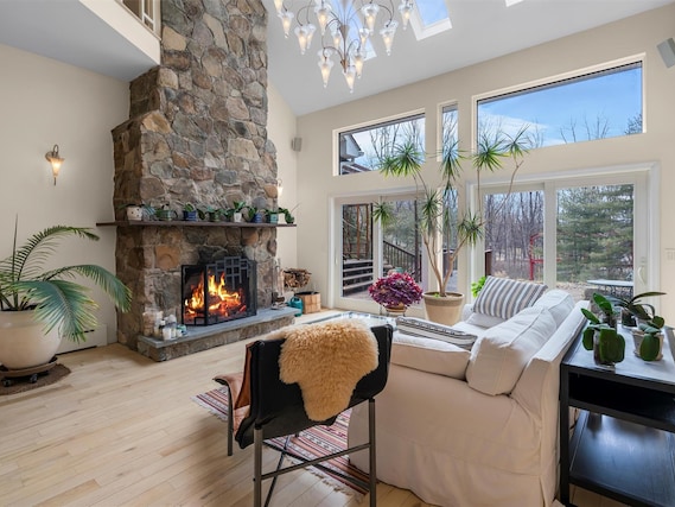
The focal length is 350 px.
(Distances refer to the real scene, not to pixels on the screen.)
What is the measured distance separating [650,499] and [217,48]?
5.52 meters

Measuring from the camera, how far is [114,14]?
328 centimetres

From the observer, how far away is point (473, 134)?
15.9ft

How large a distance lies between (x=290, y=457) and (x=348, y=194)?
453cm

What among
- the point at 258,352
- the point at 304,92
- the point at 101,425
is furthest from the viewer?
the point at 304,92

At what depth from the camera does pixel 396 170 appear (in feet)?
15.7

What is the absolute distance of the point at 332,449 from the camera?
220 centimetres

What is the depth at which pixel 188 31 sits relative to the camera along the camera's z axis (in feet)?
13.6

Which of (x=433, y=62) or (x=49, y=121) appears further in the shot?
(x=433, y=62)

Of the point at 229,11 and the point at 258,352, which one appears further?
the point at 229,11

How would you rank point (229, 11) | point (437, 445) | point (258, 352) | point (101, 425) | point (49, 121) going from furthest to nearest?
point (229, 11) → point (49, 121) → point (101, 425) → point (437, 445) → point (258, 352)

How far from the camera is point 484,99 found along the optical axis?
4.85m

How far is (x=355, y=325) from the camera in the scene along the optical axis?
61.9 inches

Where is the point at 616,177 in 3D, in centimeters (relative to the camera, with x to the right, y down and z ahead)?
(306, -84, 404)

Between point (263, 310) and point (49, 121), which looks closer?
point (49, 121)

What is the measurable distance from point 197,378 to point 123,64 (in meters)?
3.51

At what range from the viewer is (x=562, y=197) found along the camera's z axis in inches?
172

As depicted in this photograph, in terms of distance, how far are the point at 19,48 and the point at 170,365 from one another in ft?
11.8

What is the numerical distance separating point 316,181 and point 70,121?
366 cm

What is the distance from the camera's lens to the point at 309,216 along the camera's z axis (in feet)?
21.4

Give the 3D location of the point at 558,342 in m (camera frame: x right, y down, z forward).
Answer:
(1.15, 0.46, 1.90)

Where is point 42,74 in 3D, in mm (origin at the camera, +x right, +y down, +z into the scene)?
(-3163, -1916, 3634)

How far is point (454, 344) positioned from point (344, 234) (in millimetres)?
4488
